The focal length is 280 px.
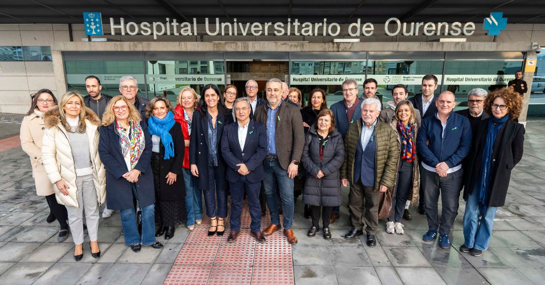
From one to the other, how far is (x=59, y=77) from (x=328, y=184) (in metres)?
10.3

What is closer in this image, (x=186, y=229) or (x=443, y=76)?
(x=186, y=229)

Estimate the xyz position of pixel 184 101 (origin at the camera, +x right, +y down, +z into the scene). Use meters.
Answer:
(-1.18, -0.55, 3.77)

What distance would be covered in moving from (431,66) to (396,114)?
7309 mm

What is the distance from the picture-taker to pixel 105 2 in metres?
9.10

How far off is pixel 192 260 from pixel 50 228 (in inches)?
95.0

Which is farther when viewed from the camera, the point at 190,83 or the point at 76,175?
the point at 190,83

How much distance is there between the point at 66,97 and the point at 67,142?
0.49 metres

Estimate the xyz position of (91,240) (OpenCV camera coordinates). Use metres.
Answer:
(-2.17, 1.18, 3.37)

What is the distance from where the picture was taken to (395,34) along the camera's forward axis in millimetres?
9188

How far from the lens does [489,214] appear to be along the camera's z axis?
332 cm

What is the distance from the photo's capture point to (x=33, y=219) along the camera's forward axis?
14.2 feet

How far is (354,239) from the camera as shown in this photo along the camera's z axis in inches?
148

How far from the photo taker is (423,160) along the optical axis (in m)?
3.64

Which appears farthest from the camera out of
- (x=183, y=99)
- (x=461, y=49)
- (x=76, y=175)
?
(x=461, y=49)

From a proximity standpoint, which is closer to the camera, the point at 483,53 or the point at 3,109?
the point at 483,53

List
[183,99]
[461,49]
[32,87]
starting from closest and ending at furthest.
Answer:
[183,99], [461,49], [32,87]

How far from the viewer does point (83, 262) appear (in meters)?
3.26

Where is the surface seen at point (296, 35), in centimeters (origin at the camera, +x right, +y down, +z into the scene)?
(102, -454, 1195)

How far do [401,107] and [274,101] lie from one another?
65.3 inches

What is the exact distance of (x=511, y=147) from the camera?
3.12 meters

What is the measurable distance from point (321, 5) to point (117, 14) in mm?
7662

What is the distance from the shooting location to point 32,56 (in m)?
12.4
